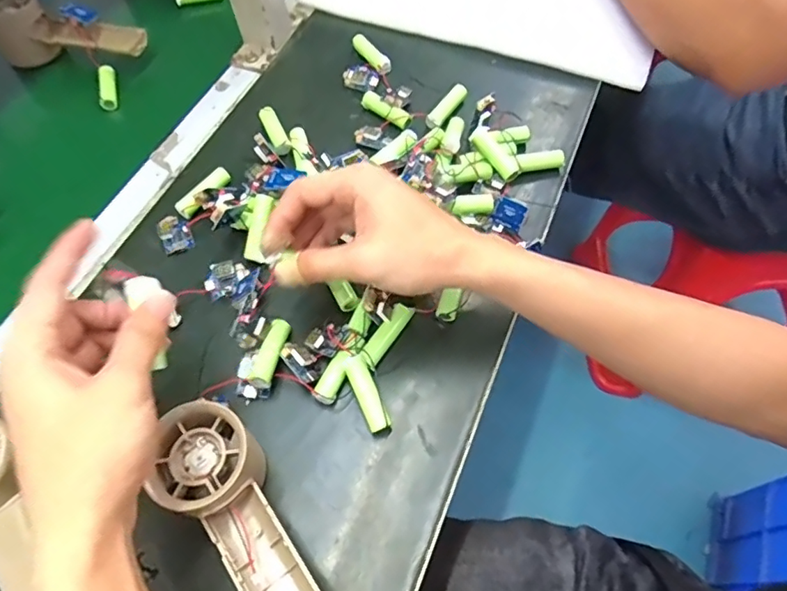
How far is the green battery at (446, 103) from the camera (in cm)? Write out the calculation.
Edge pixels: (465, 86), (428, 127)
Physical size: about 4.8 cm
Apparent size = sqrt((465 - 428)^2 + (127 - 86)^2) = 55 px
Focal length: about 530 px
Depth = focal length * physical size / apparent size = 530 * 4.8 / 55 = 46.3 cm
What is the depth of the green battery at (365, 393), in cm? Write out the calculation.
Edge pixels: (351, 355), (382, 431)
Physical size: about 5.3 cm
Apparent size = sqrt((382 - 351)^2 + (431 - 355)^2) = 82 px
Depth = focal length * physical size / apparent size = 530 * 5.3 / 82 = 34.3 cm
